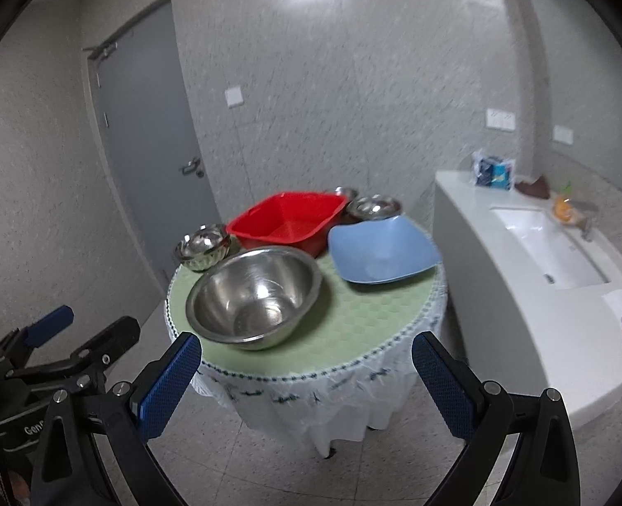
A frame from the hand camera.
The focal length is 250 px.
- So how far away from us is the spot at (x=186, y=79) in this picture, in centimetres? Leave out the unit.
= 100.1
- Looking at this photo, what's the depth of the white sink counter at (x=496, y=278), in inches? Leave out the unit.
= 20.3
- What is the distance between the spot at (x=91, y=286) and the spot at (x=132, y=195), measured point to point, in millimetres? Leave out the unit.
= 730
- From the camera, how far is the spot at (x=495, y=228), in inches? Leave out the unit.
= 25.3
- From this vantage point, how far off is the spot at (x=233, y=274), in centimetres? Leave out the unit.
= 43.2
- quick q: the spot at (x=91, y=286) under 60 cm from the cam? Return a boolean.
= False
